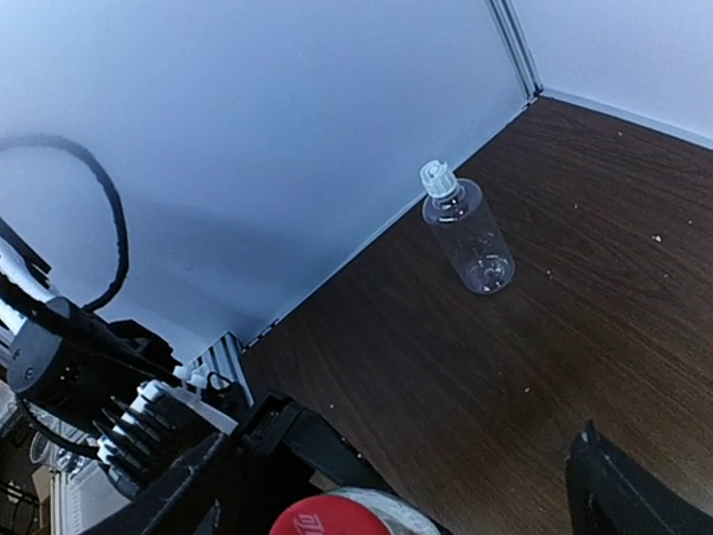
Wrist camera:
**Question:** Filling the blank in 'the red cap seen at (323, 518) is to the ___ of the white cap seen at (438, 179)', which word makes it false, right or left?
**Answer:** right

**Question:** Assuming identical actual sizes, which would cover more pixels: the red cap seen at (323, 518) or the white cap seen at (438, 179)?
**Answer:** the red cap

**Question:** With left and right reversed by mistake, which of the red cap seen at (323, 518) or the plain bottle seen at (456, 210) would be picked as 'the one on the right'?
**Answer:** the red cap

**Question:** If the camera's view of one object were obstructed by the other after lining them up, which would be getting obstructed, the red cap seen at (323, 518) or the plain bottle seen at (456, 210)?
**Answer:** the plain bottle

